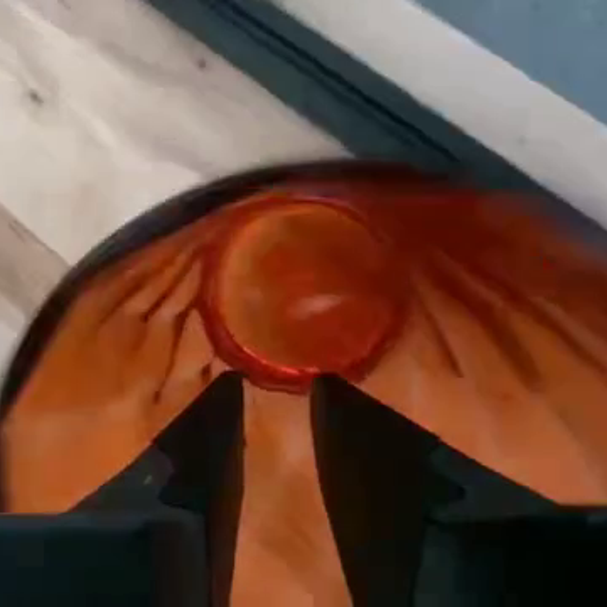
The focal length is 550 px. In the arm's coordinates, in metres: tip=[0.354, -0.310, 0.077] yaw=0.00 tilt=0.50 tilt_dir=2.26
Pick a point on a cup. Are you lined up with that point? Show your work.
Cup: pixel (351, 365)
Going straight down, the gripper lands at: (335, 365)
Gap right in the image ≈ 0.005 m
Gap up in the image ≈ 0.000 m
Image right, in the arm's axes = (cos(yaw), sin(yaw)) = (cos(0.00), sin(0.00)) = (1.000, 0.000)
Image up, in the arm's axes = (-sin(yaw), cos(yaw)) = (0.000, 1.000)
Move = gap right × image right + gap up × image up = 0.005 × (1.000, 0.000) + 0.000 × (0.000, 1.000) = (0.005, 0.000) m
Target = tip + move = (0.354, -0.310) + (0.005, 0.000) = (0.359, -0.310) m
Distance to move = √(0.005² + 0.000²) = 0.005 m
Lined up (within 0.02 m)? 0.005 < 0.02, so yes
